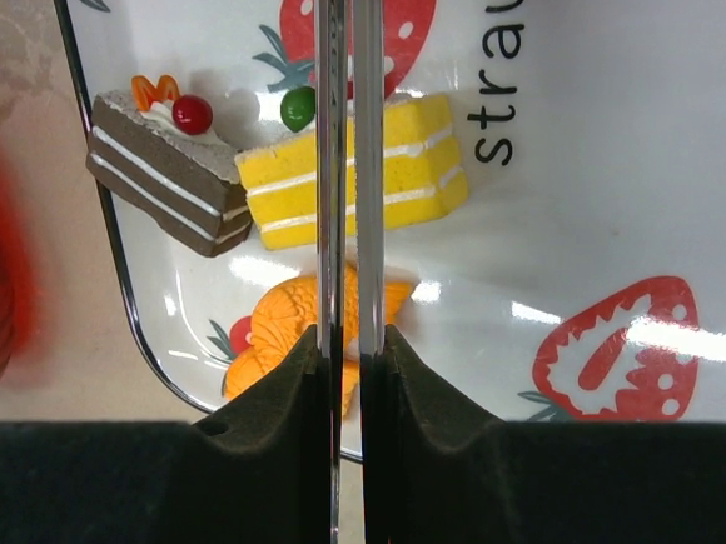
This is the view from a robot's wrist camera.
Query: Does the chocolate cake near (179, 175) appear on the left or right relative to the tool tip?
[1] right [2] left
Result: [2] left
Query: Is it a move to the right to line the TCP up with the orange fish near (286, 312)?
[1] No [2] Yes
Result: [1] No
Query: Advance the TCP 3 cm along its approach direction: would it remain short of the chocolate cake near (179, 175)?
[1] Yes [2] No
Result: [1] Yes
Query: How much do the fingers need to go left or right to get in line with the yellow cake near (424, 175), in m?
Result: Right by 0.020 m
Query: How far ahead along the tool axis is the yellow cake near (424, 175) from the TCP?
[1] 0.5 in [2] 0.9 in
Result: [2] 0.9 in
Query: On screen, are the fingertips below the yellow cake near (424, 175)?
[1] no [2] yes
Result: [2] yes
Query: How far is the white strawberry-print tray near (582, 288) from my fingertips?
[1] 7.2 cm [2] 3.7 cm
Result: [1] 7.2 cm
